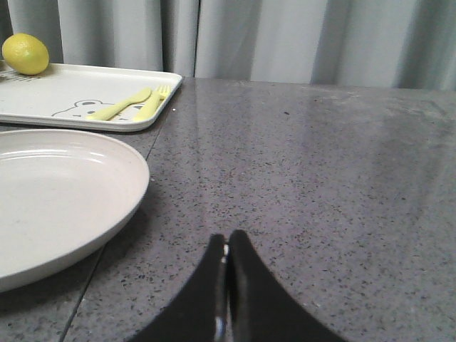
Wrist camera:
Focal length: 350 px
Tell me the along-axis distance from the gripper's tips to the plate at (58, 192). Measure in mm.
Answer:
161
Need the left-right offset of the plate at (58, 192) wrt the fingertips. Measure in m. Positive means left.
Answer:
0.140
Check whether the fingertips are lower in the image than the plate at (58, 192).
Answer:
yes
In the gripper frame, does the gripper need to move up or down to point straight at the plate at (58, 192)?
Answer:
down
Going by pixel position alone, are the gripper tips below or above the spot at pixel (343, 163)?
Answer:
below
